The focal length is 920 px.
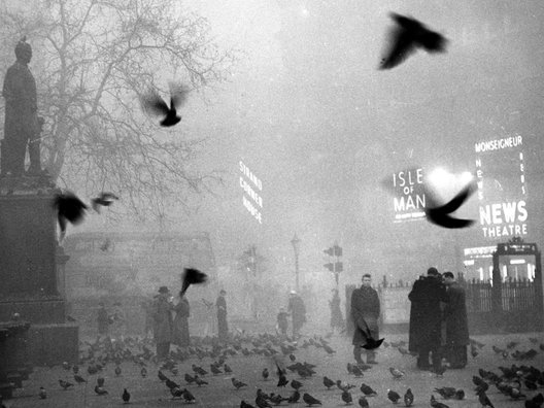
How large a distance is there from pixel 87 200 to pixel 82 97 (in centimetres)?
1598

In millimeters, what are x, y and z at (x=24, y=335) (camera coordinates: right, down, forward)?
(-4133, 2192, 15246)

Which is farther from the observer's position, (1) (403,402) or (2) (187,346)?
(2) (187,346)

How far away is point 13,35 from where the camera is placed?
30033 millimetres

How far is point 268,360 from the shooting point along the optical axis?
817 inches

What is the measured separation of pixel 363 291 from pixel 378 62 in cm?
5872

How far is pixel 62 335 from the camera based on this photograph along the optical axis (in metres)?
17.0

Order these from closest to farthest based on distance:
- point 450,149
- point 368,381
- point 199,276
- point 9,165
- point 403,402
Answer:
point 403,402 → point 368,381 → point 9,165 → point 199,276 → point 450,149

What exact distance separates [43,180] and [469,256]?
1638 inches

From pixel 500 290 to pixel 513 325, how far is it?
1333 mm

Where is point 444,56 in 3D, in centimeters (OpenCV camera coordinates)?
(1194, -1023, 6403)

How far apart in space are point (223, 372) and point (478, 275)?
40.6 meters

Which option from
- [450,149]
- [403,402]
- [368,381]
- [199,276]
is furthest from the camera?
[450,149]

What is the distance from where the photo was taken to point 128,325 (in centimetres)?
4321

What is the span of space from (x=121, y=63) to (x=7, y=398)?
1977cm

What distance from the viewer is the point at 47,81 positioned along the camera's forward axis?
1196 inches

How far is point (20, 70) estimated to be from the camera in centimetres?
1772

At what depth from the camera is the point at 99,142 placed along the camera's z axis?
29284 mm

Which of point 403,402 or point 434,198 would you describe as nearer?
point 403,402

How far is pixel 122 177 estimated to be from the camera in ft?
96.7

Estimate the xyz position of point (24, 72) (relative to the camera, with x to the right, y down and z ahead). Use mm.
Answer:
(-4812, -2552, 17752)

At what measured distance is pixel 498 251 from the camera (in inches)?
1117

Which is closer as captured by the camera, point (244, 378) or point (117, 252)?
point (244, 378)
